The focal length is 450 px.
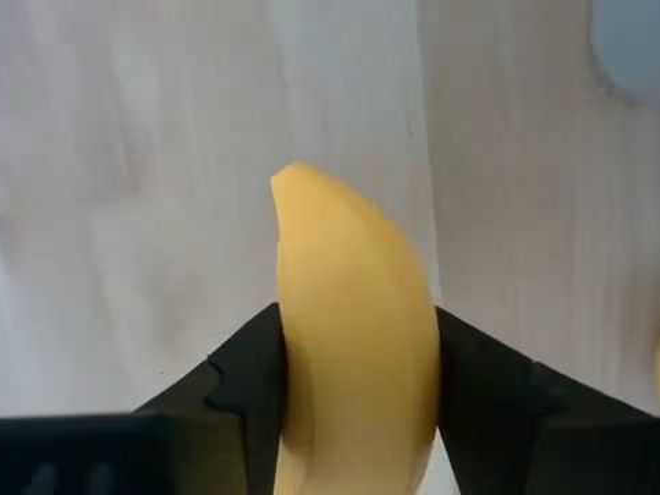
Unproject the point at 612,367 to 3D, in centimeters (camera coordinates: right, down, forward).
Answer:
(10.5, 4.5, 16.6)

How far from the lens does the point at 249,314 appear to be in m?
0.182

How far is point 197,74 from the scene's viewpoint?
0.523 feet

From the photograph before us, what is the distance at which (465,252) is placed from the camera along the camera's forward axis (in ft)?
0.533

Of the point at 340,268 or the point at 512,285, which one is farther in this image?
the point at 512,285

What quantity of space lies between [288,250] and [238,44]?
3.83 inches

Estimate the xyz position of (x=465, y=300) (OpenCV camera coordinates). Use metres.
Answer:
(0.050, 0.020, 0.167)

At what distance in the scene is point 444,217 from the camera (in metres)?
0.160

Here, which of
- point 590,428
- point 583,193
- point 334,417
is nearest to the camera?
point 590,428

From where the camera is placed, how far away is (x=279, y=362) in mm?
82

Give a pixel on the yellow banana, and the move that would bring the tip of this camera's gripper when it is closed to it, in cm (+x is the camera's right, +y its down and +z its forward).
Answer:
(352, 316), offset (-0.4, -0.7, -2.3)

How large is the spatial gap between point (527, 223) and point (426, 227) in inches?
1.35

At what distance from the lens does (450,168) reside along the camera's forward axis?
0.156m

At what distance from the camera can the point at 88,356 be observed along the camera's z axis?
0.200m

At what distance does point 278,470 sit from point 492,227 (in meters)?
0.110

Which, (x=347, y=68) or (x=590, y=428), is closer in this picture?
(x=590, y=428)

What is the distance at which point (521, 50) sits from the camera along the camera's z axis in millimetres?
143

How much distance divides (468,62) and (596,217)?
68mm
